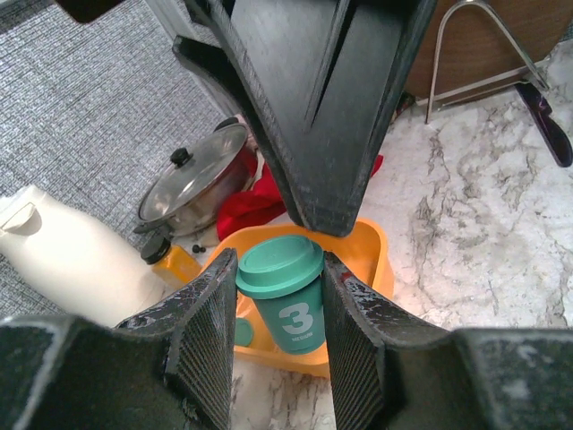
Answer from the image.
**Quick one: depth of the spot at pixel x=352, y=159, in millimeters? No need to be exact.**
About 112 millimeters.

**Does the spot at pixel x=554, y=21 lie farther from the camera than the spot at pixel x=353, y=348? True or false?**
true

**Quick check: how far is the spot at pixel x=114, y=282 from the spot at pixel x=352, y=159, in millimeters? No need to be exact.**
~506 millimeters

**Please report the distance between the lens and the spot at pixel x=482, y=63. Measure in millimeters. No need to be exact.**
Roughly 474 millimeters from the viewpoint.

